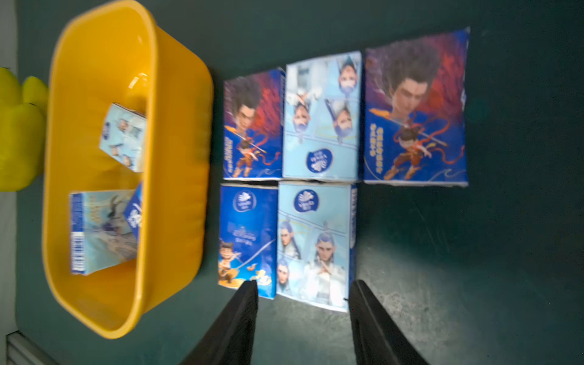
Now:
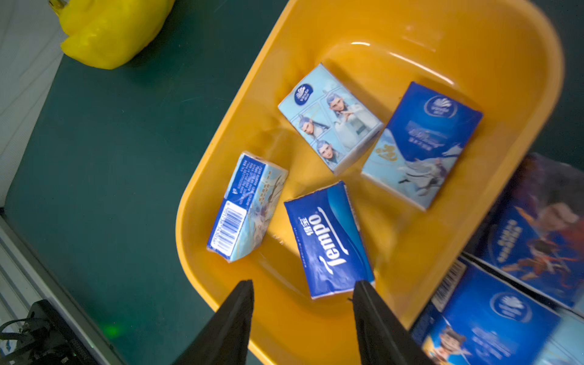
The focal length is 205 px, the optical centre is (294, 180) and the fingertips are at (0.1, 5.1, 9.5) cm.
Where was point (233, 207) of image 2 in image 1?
[77, 234]
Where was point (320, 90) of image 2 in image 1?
[113, 121]
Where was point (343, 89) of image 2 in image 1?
[125, 112]
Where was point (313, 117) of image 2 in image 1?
[114, 142]
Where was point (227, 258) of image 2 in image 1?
[83, 273]
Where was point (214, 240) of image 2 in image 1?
[73, 264]
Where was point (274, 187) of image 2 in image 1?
[112, 206]
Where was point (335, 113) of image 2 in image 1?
[122, 132]
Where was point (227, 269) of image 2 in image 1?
[97, 282]
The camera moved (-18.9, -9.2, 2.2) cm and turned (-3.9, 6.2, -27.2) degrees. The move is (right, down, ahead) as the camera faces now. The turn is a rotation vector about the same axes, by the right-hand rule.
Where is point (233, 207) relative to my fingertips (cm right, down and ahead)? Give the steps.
Match in image 1: (77, 234)
Lens distortion: small
Without the rotation = (77, 234) rotated by (3.9, -6.2, 27.2) degrees = (26, 101)
Shift in x = 26 − 233 = -207 px
Pixels from centre = 26 − 294 = -268 px
Depth = (focal length × move right − pixels from centre × move ahead) / shift = (205 × (-18.9) − (-268) × 2.2) / (-207) = (-3874.5 − (-589.6)) / (-207) = -3284.9 / (-207) = 15.9 cm
Right of the camera ≈ -4.7 cm
Down from the camera ≈ 1.9 cm
Offset = (right, down, depth) − fingertips = (-4.7, 1.9, 15.9) − (0.1, 5.1, 9.5) = (-4.8, -3.2, 6.4) cm
Between the fingers? no
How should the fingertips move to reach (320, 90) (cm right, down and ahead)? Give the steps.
Match in image 1: (113, 121)
Lens distortion: small
Without the rotation = (113, 121) rotated by (3.9, -6.2, 27.2) degrees = (121, 5)
Shift in x = 121 − 320 = -199 px
Pixels from centre = 121 − 294 = -173 px
Depth = (focal length × move right − pixels from centre × move ahead) / shift = (205 × (-18.9) − (-173) × 2.2) / (-199) = (-3874.5 − (-380.6)) / (-199) = -3493.9 / (-199) = 17.6 cm
Right of the camera ≈ 2.2 cm
Down from the camera ≈ -7.2 cm
Offset = (right, down, depth) − fingertips = (2.2, -7.2, 17.6) − (0.1, 5.1, 9.5) = (2.1, -12.3, 8.1) cm
Between the fingers? no
